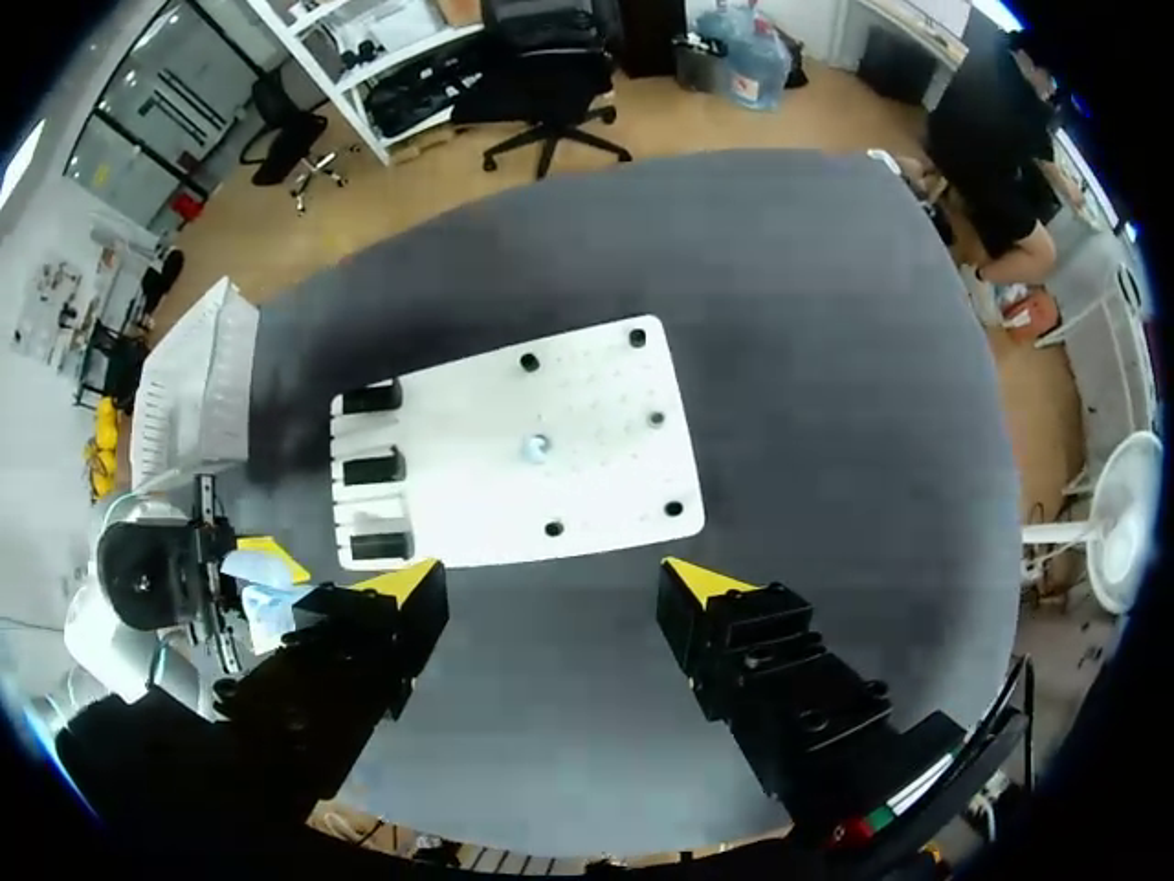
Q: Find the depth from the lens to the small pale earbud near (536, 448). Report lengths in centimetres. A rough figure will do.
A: around 27 centimetres
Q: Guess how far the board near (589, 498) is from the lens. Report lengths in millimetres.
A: around 258 millimetres
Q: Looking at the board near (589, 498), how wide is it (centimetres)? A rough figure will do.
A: around 16 centimetres
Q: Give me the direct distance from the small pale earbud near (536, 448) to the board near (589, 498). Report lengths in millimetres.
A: around 49 millimetres
